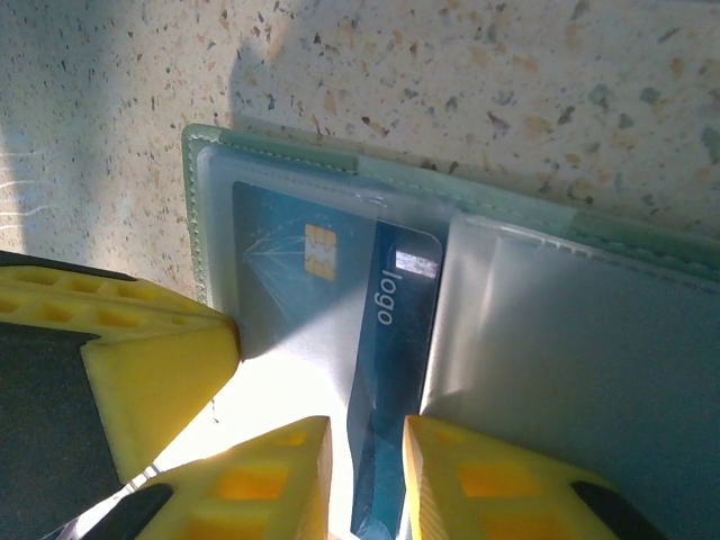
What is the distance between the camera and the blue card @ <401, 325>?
about 8.5 cm
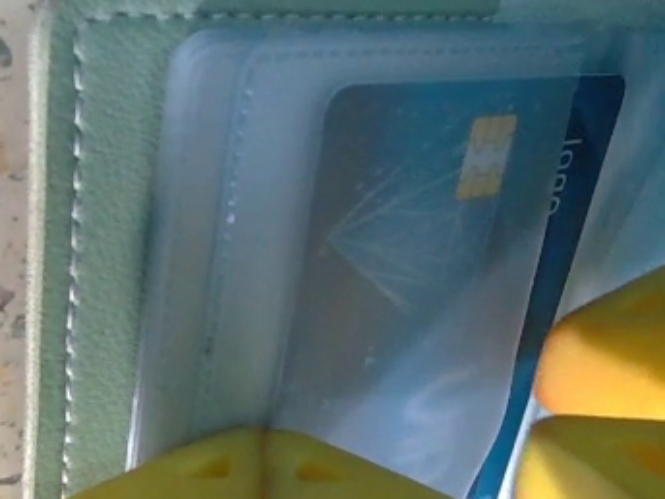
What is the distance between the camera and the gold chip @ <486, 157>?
about 9.8 cm
